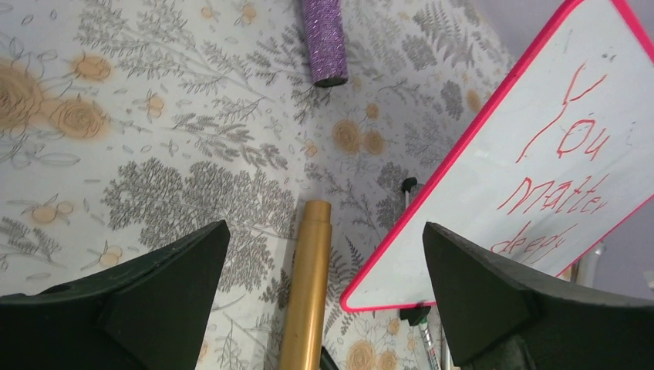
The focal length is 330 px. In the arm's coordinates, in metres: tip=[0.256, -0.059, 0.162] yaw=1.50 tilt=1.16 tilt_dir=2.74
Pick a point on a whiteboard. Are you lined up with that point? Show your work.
Whiteboard: at (541, 179)
Going straight down, the gripper lands at: (214, 238)
Error right in the picture ≈ 0.236 m
Error up in the picture ≈ 0.052 m
Picture right, in the arm's axes = (cos(yaw), sin(yaw)) = (cos(1.50), sin(1.50)) = (0.071, 0.997)
Picture up, in the arm's axes = (-sin(yaw), cos(yaw)) = (-0.997, 0.071)
Move = error right * picture right + error up * picture up = 0.236 * (0.071, 0.997) + 0.052 * (-0.997, 0.071) = (-0.035, 0.239) m
New position = tip + move = (0.256, -0.059) + (-0.035, 0.239) = (0.221, 0.180) m
Length of the move = sqrt((-0.035)^2 + 0.239^2) = 0.242 m
Lined up (within 0.02 m)? 0.242 >= 0.02, so no
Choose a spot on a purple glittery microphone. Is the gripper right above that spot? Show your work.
Purple glittery microphone: at (323, 21)
Going straight down, the gripper lands at: (214, 238)
Error right in the picture ≈ 0.081 m
Error up in the picture ≈ 0.212 m
Picture right, in the arm's axes = (cos(yaw), sin(yaw)) = (cos(1.50), sin(1.50)) = (0.071, 0.997)
Picture up, in the arm's axes = (-sin(yaw), cos(yaw)) = (-0.997, 0.071)
Move = error right * picture right + error up * picture up = 0.081 * (0.071, 0.997) + 0.212 * (-0.997, 0.071) = (-0.206, 0.096) m
New position = tip + move = (0.256, -0.059) + (-0.206, 0.096) = (0.050, 0.037) m
Length of the move = sqrt((-0.206)^2 + 0.096^2) = 0.227 m
Lined up (within 0.02 m)? 0.227 >= 0.02, so no
